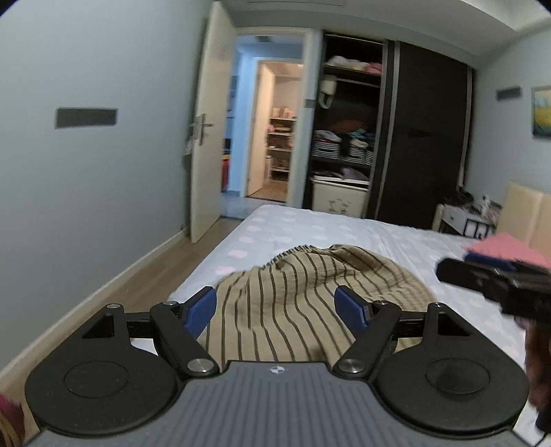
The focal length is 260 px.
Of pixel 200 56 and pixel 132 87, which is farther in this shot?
pixel 200 56

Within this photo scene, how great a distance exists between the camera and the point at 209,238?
2.382 m

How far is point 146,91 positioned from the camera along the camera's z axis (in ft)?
4.712

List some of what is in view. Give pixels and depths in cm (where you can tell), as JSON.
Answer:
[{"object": "bed", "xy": [344, 227], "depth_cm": 152.4}, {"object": "striped garment", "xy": [310, 292]}]

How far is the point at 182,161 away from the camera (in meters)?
2.084

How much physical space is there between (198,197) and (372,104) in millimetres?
2197

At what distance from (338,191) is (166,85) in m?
2.040

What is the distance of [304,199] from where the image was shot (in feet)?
9.188

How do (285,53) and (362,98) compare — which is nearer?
(362,98)

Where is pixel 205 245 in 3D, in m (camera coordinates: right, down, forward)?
(-0.640, 0.127, 2.227)

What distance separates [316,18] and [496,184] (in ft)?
8.206

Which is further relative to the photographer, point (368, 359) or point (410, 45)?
point (410, 45)

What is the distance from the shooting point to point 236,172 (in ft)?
12.949

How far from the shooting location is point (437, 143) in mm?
2209

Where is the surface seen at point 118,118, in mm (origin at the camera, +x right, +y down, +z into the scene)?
(-995, -709, 1264)

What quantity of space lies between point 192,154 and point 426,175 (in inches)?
91.90

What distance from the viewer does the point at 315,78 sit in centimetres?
235.1

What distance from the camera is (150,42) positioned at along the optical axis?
1291mm
